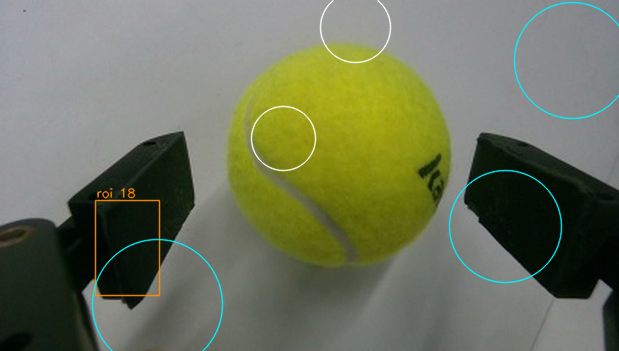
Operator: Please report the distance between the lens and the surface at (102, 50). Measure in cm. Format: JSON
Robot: {"estimate_cm": 13.7}
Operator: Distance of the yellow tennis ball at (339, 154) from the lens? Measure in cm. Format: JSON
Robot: {"estimate_cm": 6.9}
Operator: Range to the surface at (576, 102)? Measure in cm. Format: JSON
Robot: {"estimate_cm": 16.9}
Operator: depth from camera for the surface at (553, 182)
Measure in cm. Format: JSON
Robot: {"estimate_cm": 6.8}
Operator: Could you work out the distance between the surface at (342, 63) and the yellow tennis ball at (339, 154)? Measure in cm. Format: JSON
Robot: {"estimate_cm": 2.3}
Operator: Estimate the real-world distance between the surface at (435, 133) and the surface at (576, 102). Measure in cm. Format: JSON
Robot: {"estimate_cm": 14.9}
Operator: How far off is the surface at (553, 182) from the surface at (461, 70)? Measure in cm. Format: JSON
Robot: {"estimate_cm": 11.4}
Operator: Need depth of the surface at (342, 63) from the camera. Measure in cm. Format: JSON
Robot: {"estimate_cm": 7.5}
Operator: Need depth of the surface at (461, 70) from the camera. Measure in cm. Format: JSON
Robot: {"estimate_cm": 16.4}
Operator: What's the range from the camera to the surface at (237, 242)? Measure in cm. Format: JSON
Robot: {"estimate_cm": 11.8}
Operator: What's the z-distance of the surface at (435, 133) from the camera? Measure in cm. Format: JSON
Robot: {"estimate_cm": 7.7}
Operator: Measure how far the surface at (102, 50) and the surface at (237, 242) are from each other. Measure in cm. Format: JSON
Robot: {"estimate_cm": 10.4}
